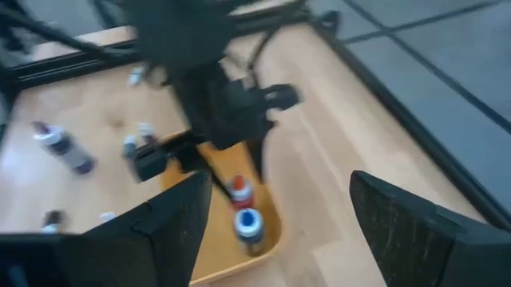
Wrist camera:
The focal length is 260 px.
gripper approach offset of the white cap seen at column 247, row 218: 13.8 centimetres
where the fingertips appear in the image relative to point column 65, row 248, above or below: above
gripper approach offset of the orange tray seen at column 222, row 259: 17.3 centimetres
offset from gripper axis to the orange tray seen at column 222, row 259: left: 5.5 centimetres and down: 20.9 centimetres
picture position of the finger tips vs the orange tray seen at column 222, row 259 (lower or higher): higher
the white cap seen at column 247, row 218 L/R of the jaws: left
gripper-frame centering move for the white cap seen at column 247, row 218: left: 1.9 centimetres and down: 11.7 centimetres
